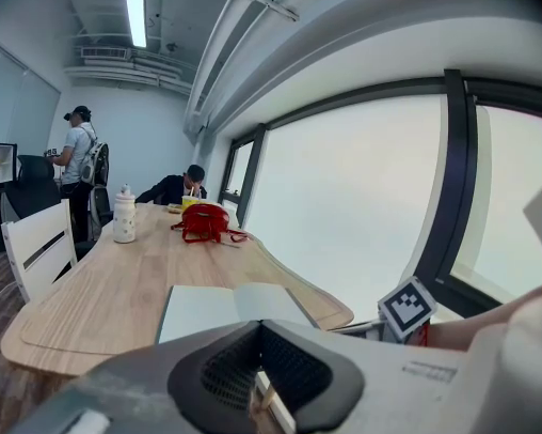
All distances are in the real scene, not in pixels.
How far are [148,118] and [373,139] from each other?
3.685m

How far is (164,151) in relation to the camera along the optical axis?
275.7 centimetres

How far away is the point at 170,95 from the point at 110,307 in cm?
395.3

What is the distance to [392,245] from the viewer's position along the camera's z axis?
643 millimetres

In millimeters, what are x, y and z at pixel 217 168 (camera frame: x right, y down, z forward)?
(-839, -787, 2445)

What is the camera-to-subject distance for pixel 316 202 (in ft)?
3.530

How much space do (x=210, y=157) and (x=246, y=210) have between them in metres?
1.247

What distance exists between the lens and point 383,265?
2.157ft

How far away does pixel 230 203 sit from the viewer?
227.7 centimetres

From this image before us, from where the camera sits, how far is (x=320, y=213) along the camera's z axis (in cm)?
103.0

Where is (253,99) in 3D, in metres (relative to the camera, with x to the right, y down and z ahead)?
(-0.134, -1.042, 1.286)

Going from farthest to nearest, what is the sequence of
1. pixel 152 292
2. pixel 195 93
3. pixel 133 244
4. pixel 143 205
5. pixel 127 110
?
pixel 127 110 > pixel 195 93 > pixel 143 205 > pixel 133 244 > pixel 152 292

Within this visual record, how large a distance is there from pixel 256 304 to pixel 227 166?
2.479 meters

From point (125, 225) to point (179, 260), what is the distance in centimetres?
23.3

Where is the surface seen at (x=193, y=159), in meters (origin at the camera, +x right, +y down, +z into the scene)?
(-1.441, -1.119, 2.810)

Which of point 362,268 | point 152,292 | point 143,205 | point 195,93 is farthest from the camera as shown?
point 195,93

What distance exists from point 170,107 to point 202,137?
1061 millimetres

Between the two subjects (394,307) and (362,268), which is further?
(362,268)

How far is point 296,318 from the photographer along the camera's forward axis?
327mm

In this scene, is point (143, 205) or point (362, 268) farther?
point (143, 205)

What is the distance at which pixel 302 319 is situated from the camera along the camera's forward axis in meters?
0.330

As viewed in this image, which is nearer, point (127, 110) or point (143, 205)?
point (143, 205)

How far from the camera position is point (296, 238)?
1.184 m
